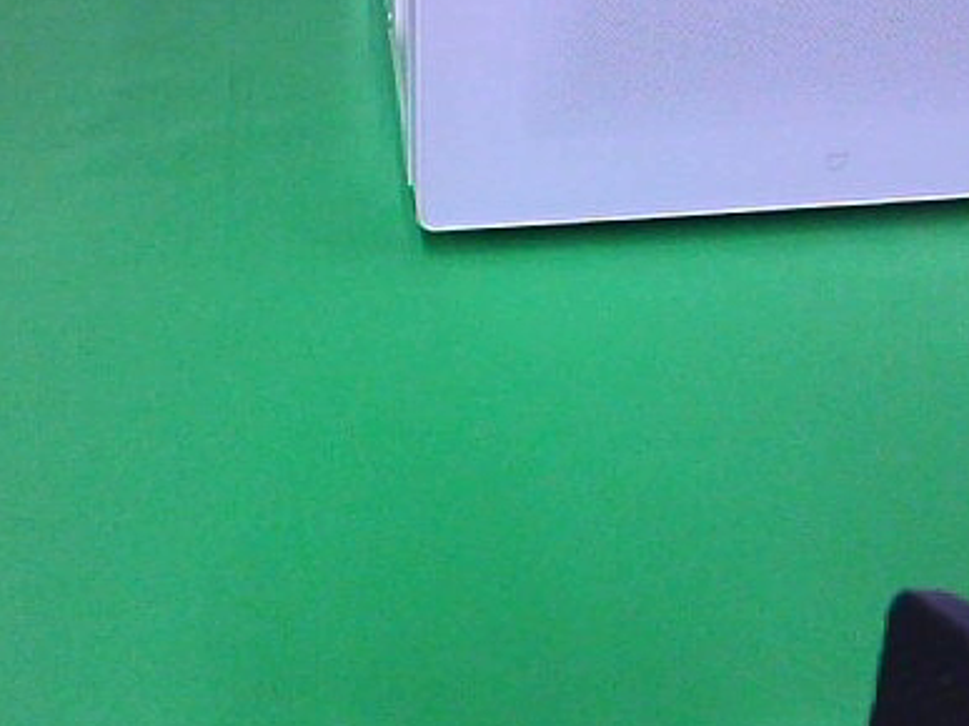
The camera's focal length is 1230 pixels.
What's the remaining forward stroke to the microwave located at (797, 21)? 374 mm
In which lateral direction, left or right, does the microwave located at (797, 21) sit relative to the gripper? right
